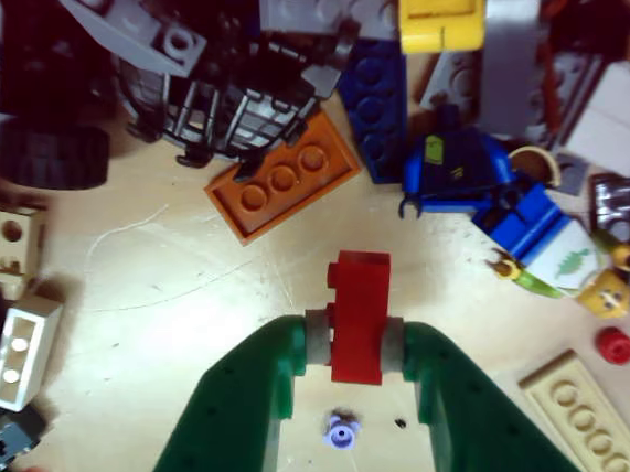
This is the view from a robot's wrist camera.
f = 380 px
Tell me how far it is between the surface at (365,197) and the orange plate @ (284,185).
roughly 0.033 m

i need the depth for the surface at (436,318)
Approximately 0.161 m.

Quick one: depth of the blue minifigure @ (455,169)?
I'd say 0.133 m.

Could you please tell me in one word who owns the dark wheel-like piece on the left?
Unknown

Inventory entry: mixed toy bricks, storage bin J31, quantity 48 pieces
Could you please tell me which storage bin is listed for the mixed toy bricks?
The mixed toy bricks are listed in storage bin J31.

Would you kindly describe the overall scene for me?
A robot gripper is working above a pale tan surface with some scratches on it. Toy building pieces in many colours are scattered around the edges, including minifigure parts on the right and a dark wheel-like piece on the left.

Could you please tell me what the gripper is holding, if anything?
The gripper is holding a small red toy brick between its two fingers.

